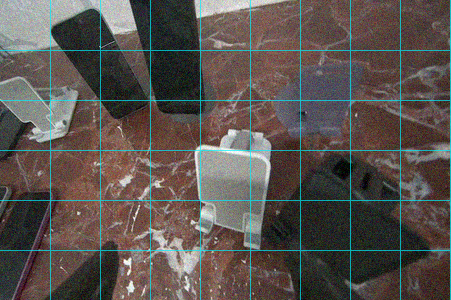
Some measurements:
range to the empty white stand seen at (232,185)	0.177 m.
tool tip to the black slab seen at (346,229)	0.110 m.
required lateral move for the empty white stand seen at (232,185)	Right.
